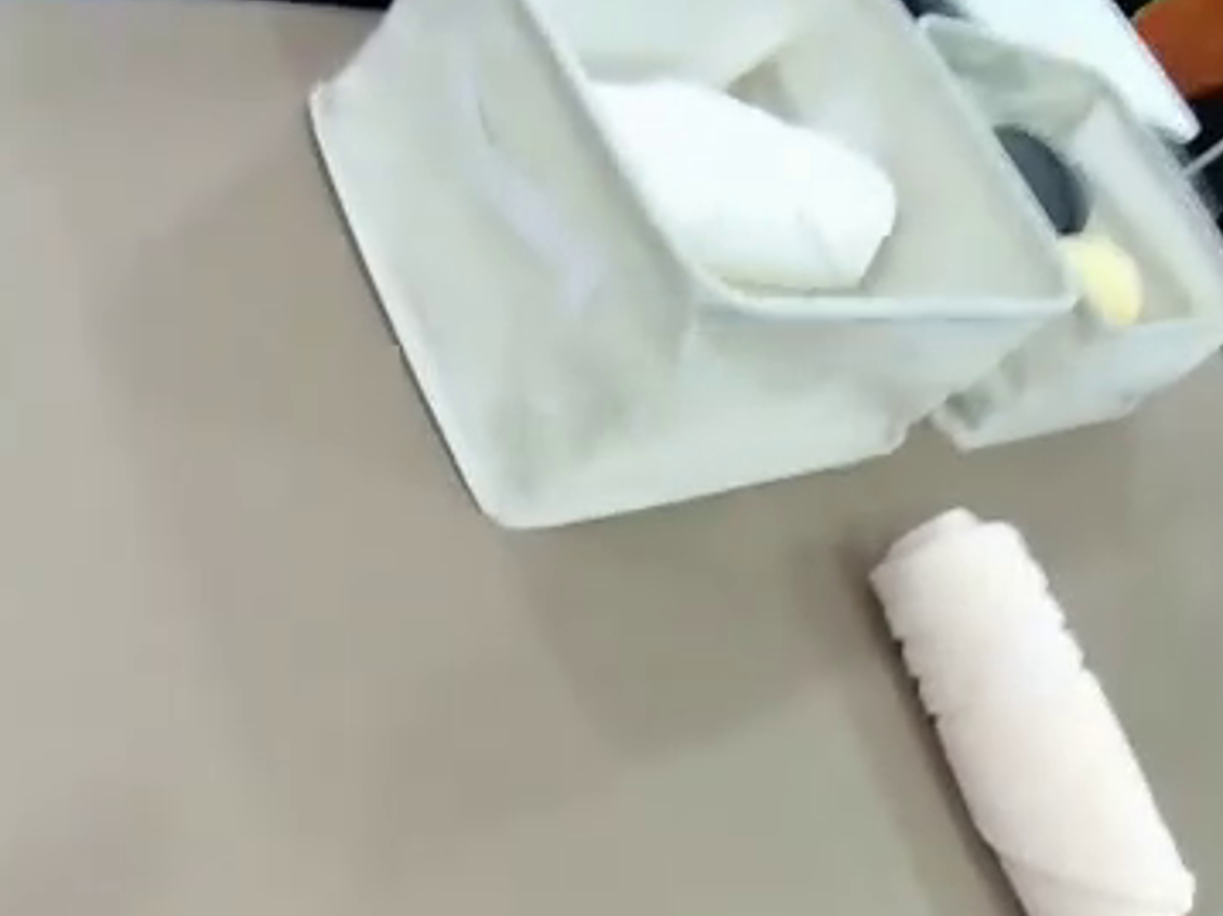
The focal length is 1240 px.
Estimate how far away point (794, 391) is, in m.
0.470
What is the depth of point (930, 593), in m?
0.542
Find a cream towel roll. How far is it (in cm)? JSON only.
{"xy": [1043, 763], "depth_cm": 52.4}
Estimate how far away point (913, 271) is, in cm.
60.9
